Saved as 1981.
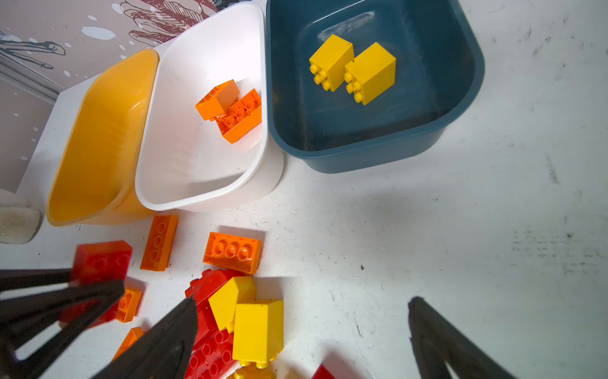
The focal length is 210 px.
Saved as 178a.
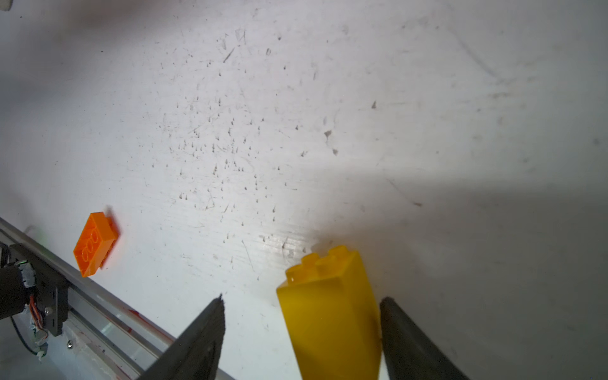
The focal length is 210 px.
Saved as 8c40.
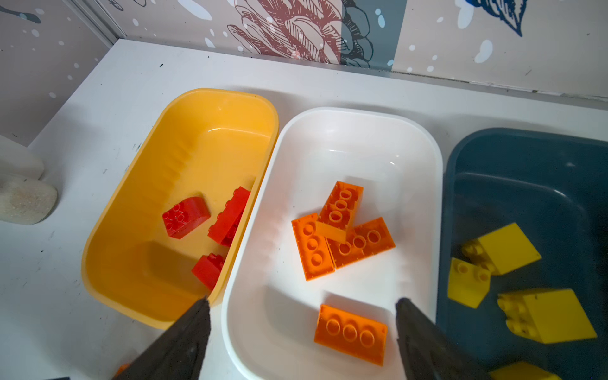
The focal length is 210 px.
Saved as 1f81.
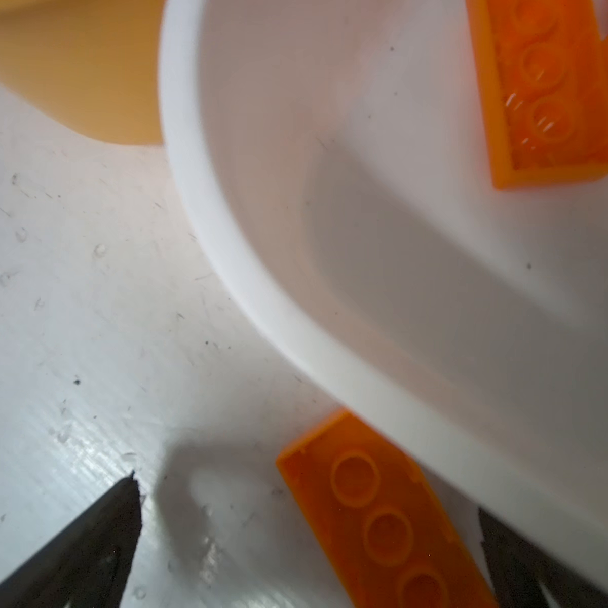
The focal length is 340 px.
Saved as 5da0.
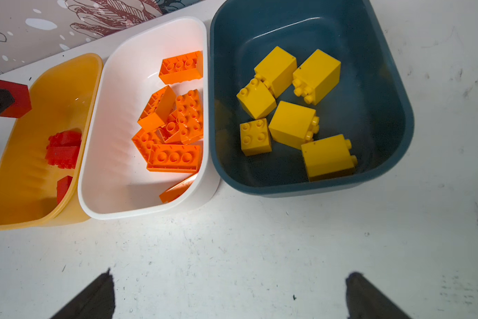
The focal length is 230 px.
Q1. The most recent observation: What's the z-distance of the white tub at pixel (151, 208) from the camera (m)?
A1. Approximately 0.220 metres

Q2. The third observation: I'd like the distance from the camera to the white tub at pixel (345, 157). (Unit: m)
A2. Approximately 0.278 metres

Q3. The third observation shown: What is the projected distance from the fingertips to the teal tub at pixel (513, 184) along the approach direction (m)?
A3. Approximately 0.148 metres

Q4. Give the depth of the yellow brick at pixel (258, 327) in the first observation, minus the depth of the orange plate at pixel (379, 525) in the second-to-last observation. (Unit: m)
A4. 0.087 metres

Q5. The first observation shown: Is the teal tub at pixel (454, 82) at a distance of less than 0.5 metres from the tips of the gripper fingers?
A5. Yep

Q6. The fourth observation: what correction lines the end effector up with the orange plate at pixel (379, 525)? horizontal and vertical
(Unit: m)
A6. 0.019 metres to the right and 0.001 metres down

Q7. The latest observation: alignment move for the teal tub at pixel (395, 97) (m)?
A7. 0.133 metres to the right and 0.040 metres up

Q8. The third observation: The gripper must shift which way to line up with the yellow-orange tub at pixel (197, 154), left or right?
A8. Left

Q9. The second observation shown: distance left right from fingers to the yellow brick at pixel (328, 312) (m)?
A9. 0.011 metres to the right

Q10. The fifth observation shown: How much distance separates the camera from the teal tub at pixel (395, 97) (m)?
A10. Approximately 0.185 metres

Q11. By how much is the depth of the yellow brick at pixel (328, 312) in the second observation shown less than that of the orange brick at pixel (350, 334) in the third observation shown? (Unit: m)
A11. 0.120 metres

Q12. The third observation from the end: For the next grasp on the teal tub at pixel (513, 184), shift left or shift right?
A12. Right

